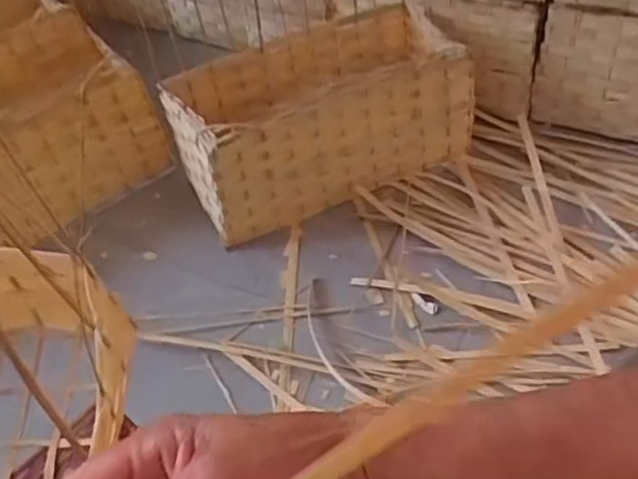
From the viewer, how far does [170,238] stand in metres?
1.19

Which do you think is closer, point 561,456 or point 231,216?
point 561,456

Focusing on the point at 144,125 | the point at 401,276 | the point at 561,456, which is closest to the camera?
the point at 561,456

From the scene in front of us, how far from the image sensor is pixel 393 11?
1.20m

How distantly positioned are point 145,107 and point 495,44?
1.931 feet

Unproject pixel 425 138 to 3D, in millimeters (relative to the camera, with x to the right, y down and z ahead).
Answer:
(167, -159, 1112)

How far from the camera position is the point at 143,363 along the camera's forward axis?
976 mm

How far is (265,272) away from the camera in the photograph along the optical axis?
1.07m

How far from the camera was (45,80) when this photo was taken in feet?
4.09

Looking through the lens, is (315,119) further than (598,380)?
Yes

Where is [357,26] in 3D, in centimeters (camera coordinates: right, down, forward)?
(6.6, -36.4, 120.5)

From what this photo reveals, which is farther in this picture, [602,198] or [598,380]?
[602,198]

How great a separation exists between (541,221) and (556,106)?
214 mm

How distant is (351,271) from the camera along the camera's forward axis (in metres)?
1.06

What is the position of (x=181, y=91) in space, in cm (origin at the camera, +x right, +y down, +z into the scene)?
(-21.9, -23.5, 112.8)

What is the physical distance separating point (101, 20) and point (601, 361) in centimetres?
142.9

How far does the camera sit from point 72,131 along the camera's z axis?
113.1 cm

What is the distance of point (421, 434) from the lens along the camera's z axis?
31.7 centimetres

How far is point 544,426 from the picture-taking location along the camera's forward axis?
313mm

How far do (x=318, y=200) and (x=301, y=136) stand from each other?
0.375ft

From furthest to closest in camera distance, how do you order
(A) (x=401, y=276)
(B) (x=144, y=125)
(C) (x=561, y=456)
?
1. (B) (x=144, y=125)
2. (A) (x=401, y=276)
3. (C) (x=561, y=456)

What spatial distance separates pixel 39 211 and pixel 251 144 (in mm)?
383

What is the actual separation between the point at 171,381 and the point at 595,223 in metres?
0.65
